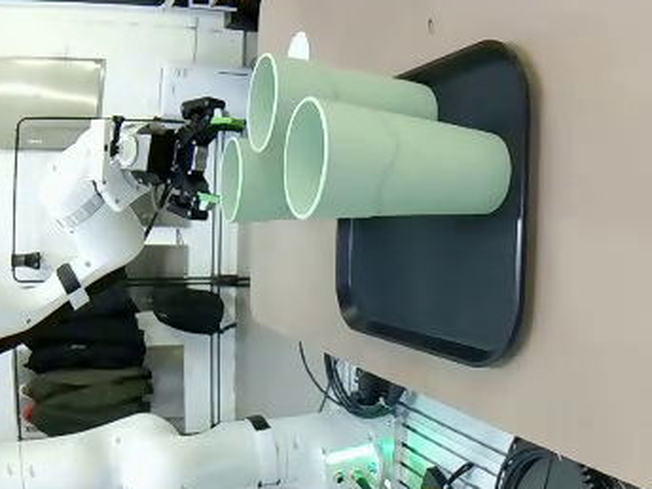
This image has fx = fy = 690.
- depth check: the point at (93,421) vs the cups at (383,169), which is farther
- Of the point at (93,421) and the cups at (383,169), the camera is farther from the point at (93,421).
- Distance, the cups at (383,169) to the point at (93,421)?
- Going straight from the cups at (383,169) to the point at (93,421) covers 3.89 m.
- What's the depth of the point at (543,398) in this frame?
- The camera depth at the point at (543,398) is 0.47 m.
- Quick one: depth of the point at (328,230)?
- The point at (328,230) lies at roughly 0.87 m from the camera.
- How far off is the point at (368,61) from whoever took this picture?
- The image puts the point at (368,61) at a depth of 0.77 m.
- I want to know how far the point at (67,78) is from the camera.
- In camera coordinates, the point at (67,78) has a depth of 4.16 m.
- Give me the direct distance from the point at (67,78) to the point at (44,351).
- Measured point to point, the point at (67,78) and the point at (44,351) are 1.73 m apart.
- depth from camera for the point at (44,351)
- From the lens, the point at (44,351) is about 3.82 m away.
